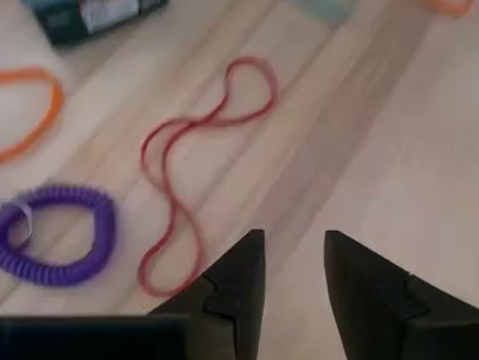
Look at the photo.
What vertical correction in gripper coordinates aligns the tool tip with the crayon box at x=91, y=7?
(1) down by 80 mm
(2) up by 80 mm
2
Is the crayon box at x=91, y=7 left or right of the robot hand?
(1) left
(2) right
1
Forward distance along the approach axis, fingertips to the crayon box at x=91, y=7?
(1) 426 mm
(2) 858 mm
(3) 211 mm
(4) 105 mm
4
